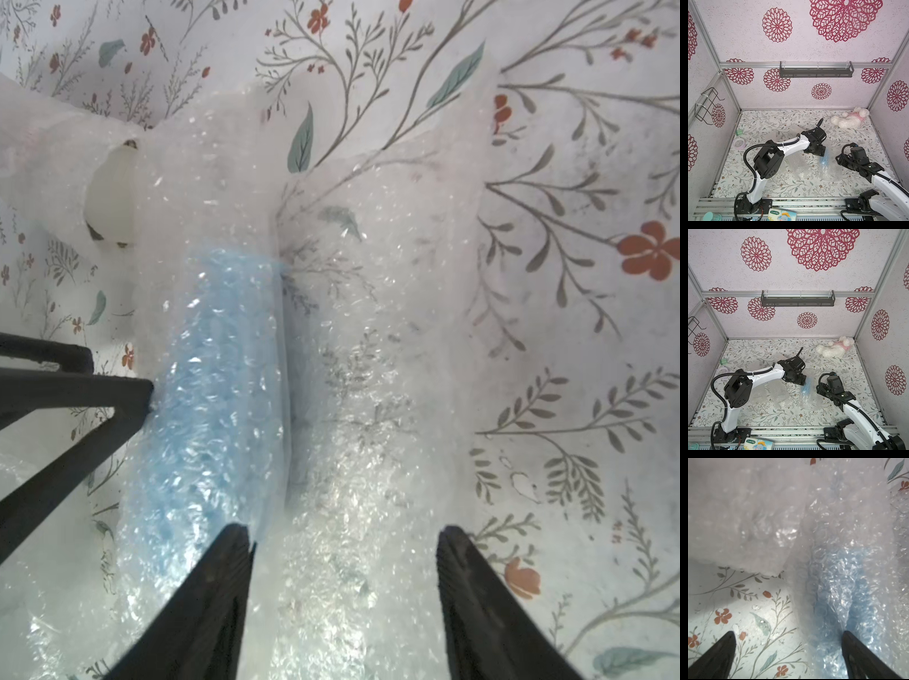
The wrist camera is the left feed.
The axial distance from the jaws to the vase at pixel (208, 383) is 6 centimetres.
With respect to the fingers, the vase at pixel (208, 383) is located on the left.
